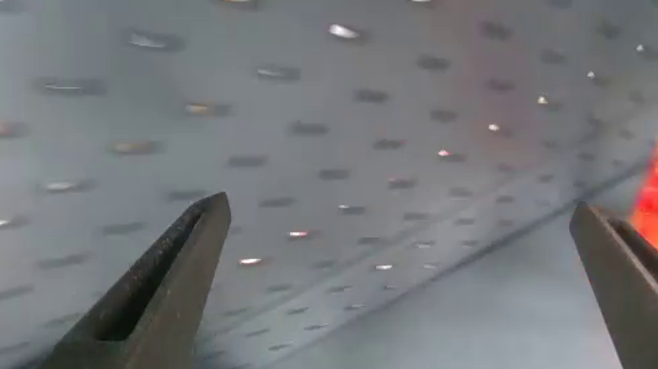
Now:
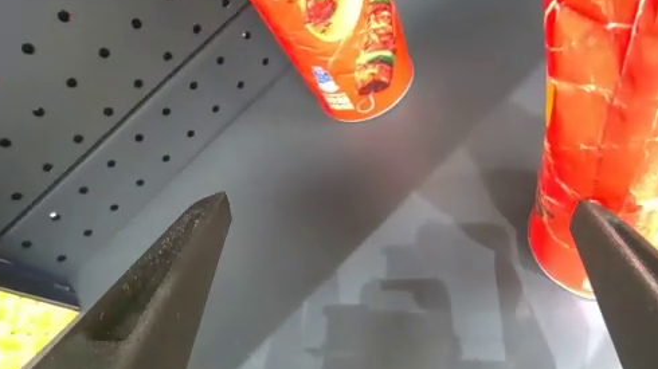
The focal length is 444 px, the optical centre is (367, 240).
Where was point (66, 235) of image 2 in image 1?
[254, 349]
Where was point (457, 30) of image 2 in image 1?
out of view
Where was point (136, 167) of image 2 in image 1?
[359, 294]
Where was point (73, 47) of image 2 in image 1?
[373, 179]
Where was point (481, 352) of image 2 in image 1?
out of view
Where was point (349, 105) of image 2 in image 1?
out of view
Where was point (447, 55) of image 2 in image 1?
out of view
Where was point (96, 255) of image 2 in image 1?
out of view
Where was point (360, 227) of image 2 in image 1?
out of view
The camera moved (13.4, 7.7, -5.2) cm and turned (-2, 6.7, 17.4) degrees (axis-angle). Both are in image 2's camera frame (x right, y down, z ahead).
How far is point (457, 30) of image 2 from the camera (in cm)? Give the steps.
Same point in image 1: out of view, so can't triangulate
Depth by eye ≈ 29.9 cm
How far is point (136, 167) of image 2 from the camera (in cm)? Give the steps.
Same point in image 1: (359, 294)
Lens distortion: small
With the camera's turn undone = (359, 294) rotated by (2, -6.7, -17.4) degrees = (322, 287)
Disparity in x = 322 - 136 = 186 px
Pixels from centre = 322 - 367 = -45 px
Depth = (focal length · move right - pixels from centre · move ahead) / disparity = (444 · 13.4 - (-45) · (-5.2)) / 186 = (5949.6 - 234) / 186 = 5715.6 / 186 = 30.7 cm
